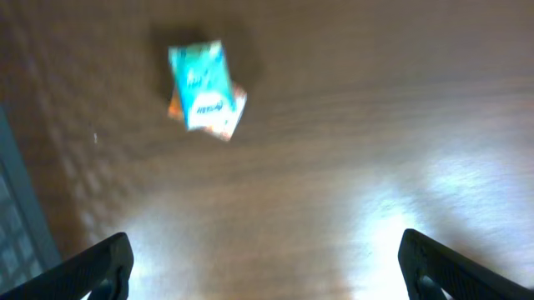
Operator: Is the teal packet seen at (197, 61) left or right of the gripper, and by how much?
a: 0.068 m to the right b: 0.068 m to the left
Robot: b
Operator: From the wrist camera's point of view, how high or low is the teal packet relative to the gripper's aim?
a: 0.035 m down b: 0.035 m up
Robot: b
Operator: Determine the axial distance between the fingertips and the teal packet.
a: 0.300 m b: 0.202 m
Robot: b
